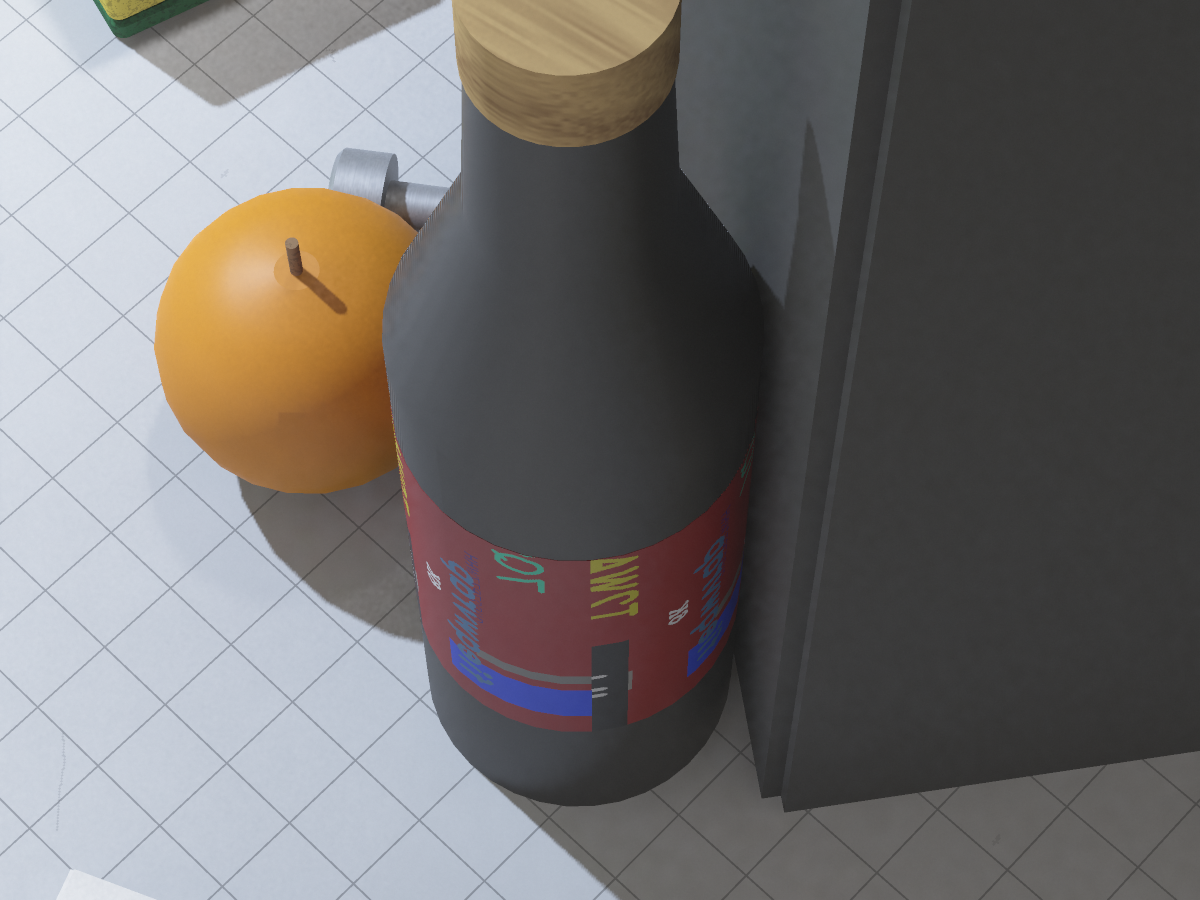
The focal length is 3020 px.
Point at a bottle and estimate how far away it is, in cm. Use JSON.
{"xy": [574, 409], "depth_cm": 44.7}
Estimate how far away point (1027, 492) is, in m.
0.47
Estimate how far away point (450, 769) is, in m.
0.59
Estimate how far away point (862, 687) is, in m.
0.53
